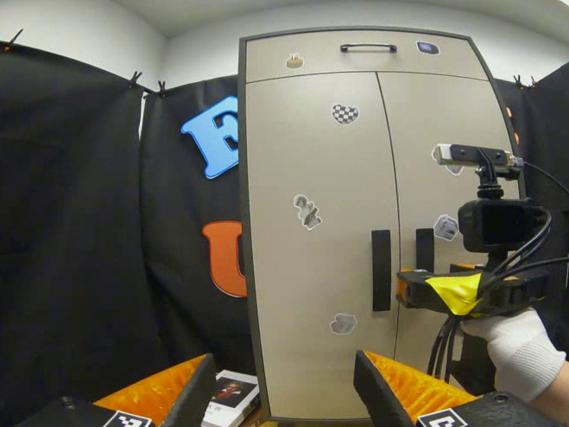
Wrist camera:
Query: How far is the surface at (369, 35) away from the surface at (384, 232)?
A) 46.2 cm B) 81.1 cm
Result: A
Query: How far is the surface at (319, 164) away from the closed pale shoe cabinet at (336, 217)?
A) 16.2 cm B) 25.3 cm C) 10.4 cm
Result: C
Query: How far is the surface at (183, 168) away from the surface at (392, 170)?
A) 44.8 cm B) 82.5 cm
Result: B
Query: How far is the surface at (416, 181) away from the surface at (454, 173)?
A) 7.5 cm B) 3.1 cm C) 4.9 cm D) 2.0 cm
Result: A
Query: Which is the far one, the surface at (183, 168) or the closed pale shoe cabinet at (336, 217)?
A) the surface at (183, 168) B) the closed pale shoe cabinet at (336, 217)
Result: A
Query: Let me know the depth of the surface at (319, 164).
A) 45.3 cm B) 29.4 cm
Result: A
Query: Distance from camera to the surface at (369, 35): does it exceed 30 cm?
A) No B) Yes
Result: B
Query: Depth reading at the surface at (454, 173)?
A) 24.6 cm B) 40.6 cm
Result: B
